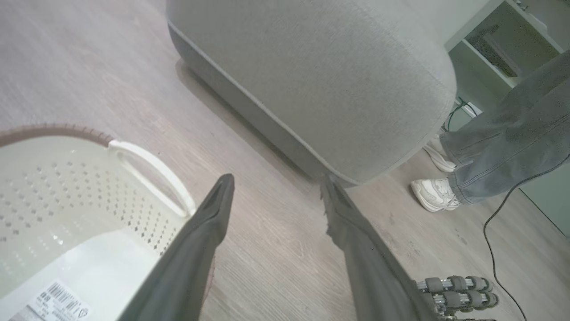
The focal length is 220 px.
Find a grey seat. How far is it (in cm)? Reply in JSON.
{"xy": [331, 69], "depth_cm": 34.7}
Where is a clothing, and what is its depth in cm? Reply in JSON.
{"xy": [509, 145], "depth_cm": 63.3}
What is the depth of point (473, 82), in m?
1.379
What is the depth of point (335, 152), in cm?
40.9
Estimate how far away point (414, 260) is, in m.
0.585
